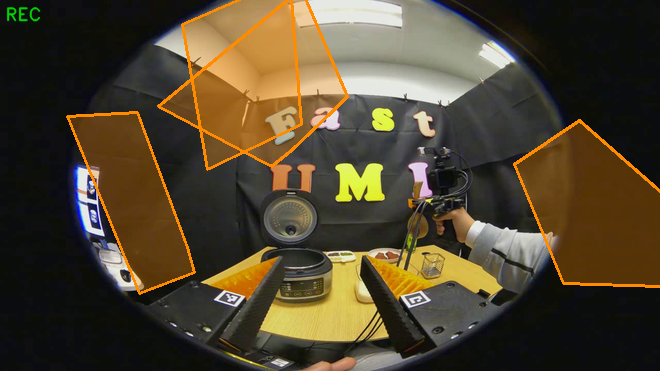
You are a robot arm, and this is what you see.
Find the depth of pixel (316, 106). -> 1.282 m.
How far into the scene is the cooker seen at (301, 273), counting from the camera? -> 0.390 m.
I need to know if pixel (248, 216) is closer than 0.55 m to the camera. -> No.
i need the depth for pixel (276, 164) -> 1.215 m.
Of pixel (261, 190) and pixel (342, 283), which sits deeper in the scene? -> Pixel (261, 190).
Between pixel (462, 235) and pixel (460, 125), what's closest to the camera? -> Pixel (462, 235).
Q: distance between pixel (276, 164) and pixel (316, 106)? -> 0.672 m.
